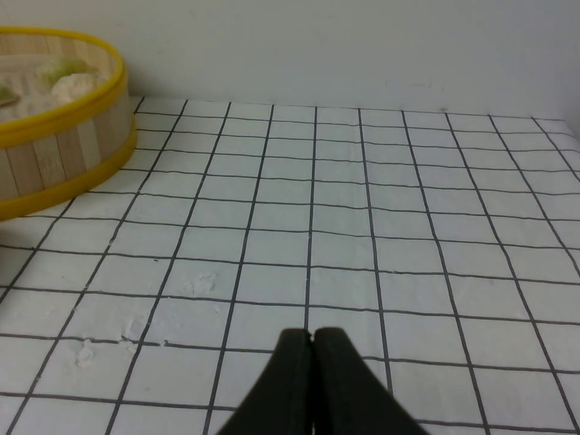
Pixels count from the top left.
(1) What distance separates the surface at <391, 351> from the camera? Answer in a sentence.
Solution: The camera is 12.3 in from the surface at <391, 351>.
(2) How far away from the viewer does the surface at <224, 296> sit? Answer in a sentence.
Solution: I'd estimate 13.7 in.
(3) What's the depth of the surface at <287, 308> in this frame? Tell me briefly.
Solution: Roughly 13.4 in from the viewpoint.
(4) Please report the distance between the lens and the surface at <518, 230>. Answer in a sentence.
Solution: That's 16.6 in.
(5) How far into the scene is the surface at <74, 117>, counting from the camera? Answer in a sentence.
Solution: The depth is 16.3 in.
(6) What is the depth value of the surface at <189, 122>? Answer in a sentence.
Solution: It's about 22.3 in away.
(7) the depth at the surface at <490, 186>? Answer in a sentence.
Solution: It's roughly 18.8 in from the lens.
